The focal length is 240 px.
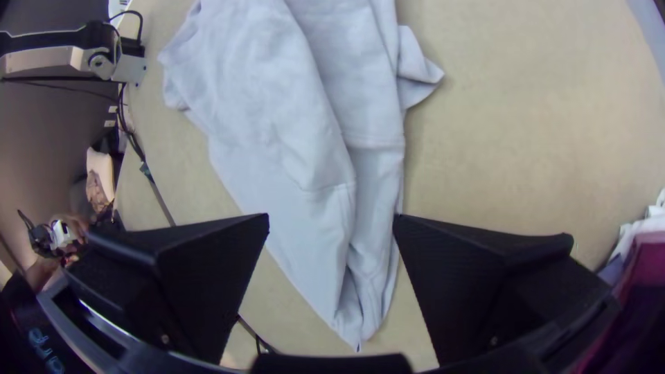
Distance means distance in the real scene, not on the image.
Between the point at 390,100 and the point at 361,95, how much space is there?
0.066 ft

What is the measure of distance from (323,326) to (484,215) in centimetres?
21.9

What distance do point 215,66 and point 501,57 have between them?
24.7 cm

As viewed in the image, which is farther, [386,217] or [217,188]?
[217,188]

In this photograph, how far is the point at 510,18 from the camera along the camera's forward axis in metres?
0.140

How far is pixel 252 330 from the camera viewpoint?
10.93 inches

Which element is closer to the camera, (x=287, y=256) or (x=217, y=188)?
(x=287, y=256)

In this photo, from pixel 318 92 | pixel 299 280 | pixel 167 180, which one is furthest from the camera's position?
pixel 167 180

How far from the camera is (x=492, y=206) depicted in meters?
0.167

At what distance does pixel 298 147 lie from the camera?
153 millimetres

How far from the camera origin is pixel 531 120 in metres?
0.148

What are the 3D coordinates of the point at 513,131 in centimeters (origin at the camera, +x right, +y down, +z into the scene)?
(15.0, -2.2, 15.5)

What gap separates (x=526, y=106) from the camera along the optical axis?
148mm

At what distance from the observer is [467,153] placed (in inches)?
6.74

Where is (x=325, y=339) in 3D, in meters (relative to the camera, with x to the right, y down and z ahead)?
(-0.010, 0.228, 0.237)

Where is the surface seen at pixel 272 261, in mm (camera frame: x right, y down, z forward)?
(-68, 115, 244)

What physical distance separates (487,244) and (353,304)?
19.5 centimetres

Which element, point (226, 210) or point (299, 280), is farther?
point (226, 210)

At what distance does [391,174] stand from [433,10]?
0.148 metres

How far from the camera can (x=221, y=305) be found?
6.5 cm

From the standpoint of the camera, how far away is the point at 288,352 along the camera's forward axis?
26.3 centimetres

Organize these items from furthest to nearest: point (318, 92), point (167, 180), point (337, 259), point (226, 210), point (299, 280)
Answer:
point (167, 180)
point (226, 210)
point (299, 280)
point (337, 259)
point (318, 92)

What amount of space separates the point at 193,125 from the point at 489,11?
1.129 ft
